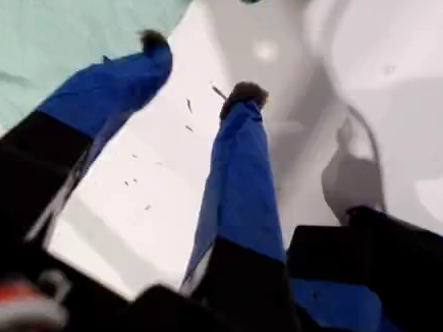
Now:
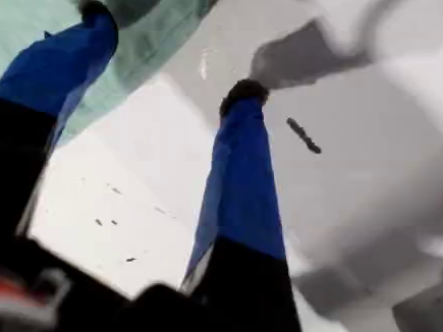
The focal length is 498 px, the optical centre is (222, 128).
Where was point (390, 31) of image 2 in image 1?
[257, 7]
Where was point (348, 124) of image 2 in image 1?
[252, 62]
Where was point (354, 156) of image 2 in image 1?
[259, 81]
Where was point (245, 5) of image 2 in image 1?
[193, 7]
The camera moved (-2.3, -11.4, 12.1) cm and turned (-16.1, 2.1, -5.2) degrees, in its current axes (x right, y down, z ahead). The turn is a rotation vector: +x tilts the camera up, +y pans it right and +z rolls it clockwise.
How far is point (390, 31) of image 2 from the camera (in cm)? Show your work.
Same point in image 1: (257, 7)
Lens distortion: small
Without the rotation = (257, 7) rotated by (16.1, -2.1, 5.2) degrees = (261, -152)
Shift in y = -152 - 31 = -183 px
Pixels from centre = -152 - 128 = -280 px
Depth = (focal length · move down - pixels from centre · move ahead) / shift = (498 · (-11.4) - (-280) · 12.1) / (-183) = (-5677.2 - (-3388)) / (-183) = -2289.2 / (-183) = 12.5 cm
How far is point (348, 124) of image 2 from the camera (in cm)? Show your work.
Same point in image 1: (252, 62)
Lens distortion: small
Without the rotation = (252, 62) rotated by (16.1, -2.1, 5.2) degrees = (248, -87)
Shift in y = -87 - 124 = -211 px
Pixels from centre = -87 - 128 = -215 px
Depth = (focal length · move down - pixels from centre · move ahead) / shift = (498 · (-11.4) - (-215) · 12.1) / (-211) = (-5677.2 - (-2601.5)) / (-211) = -3075.7 / (-211) = 14.6 cm
